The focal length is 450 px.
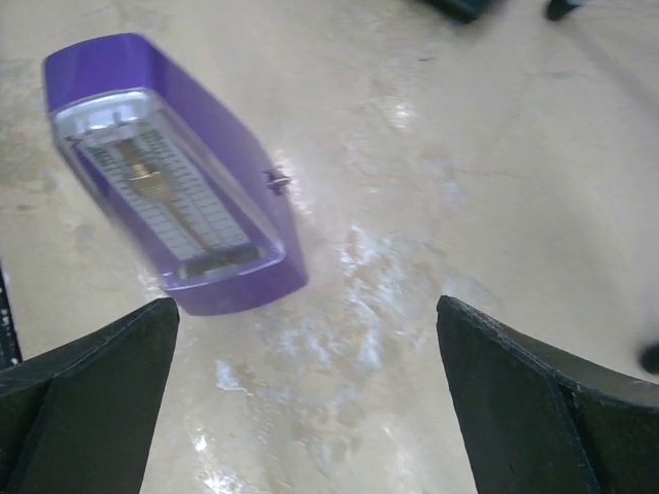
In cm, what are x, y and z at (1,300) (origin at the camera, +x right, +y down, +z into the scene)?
(-25.4, 4.1, 33.1)

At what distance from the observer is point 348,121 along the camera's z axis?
0.359 meters

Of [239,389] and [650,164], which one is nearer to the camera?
[239,389]

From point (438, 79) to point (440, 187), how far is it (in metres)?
0.093

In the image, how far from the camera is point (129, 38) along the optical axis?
15.2 cm

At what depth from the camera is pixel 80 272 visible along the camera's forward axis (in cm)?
33.6

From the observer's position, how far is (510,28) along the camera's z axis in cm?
37.4

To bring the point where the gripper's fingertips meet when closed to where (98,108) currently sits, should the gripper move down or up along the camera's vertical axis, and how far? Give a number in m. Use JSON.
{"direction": "up", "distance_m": 0.074}

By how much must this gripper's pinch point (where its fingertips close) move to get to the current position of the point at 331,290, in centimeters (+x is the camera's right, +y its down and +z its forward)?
(1.0, 0.4, 17.8)

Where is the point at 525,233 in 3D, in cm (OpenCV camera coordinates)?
(14.2, -1.0, 33.1)

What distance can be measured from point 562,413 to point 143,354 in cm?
9.7

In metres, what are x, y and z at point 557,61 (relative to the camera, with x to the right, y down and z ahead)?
(0.182, -0.148, 0.365)

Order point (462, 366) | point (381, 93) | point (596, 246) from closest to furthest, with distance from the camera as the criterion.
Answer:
point (462, 366)
point (596, 246)
point (381, 93)

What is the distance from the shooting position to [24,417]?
67 mm

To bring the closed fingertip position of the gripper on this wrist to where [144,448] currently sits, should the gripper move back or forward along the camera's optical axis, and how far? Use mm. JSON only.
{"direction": "back", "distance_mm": 32}

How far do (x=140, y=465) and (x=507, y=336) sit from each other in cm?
9.9

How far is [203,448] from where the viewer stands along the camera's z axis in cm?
30.1

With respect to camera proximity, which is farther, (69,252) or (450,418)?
(69,252)

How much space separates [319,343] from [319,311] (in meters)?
0.023

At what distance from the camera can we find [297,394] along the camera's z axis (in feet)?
1.011

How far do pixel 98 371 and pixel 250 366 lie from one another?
0.757 feet

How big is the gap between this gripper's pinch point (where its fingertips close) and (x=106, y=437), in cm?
6.8

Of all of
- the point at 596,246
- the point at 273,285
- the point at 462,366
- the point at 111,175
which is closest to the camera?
the point at 462,366

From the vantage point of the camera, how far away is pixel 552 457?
0.261 feet

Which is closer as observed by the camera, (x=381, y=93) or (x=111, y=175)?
(x=111, y=175)

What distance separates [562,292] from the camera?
12.55 inches

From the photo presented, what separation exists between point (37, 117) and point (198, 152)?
289 millimetres
